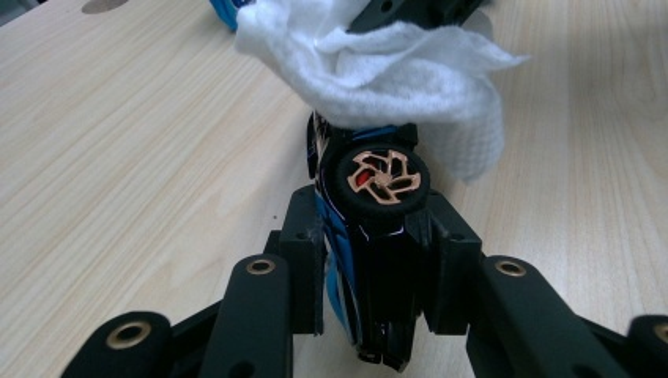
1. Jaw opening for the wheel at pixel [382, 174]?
Somewhere near 2.0 cm.
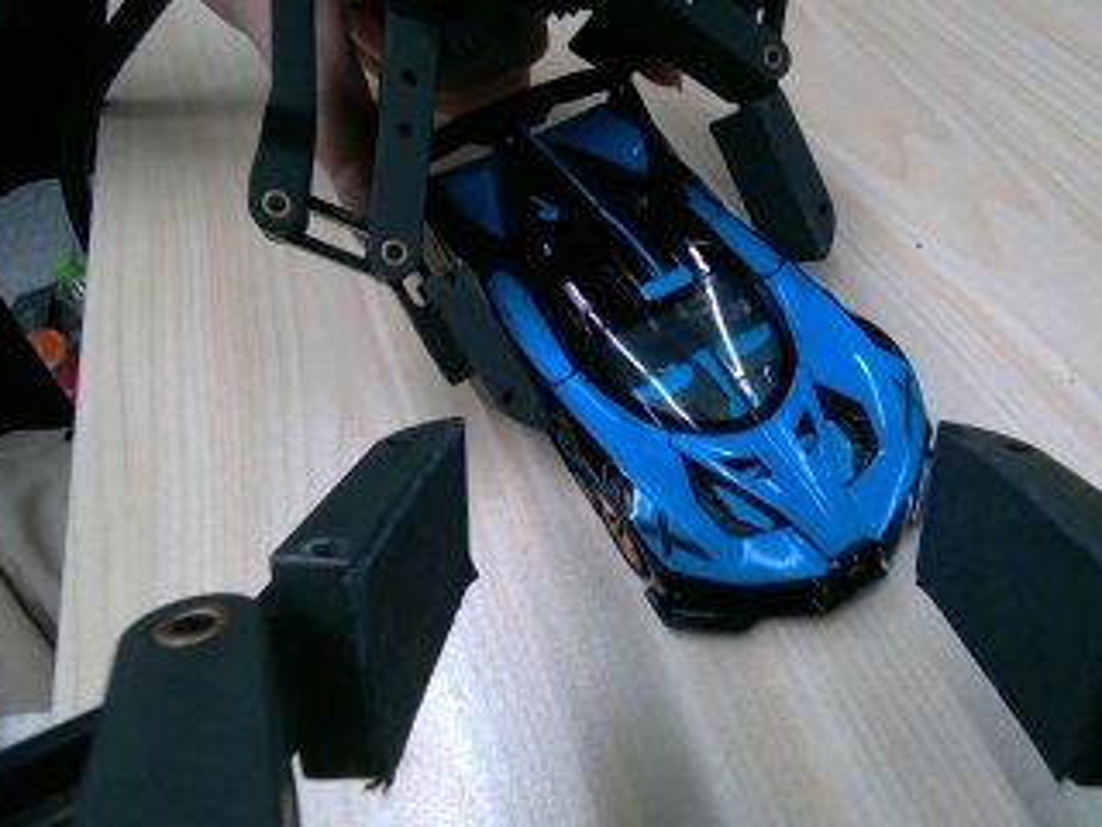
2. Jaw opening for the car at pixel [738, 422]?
Somewhere near 6.5 cm.
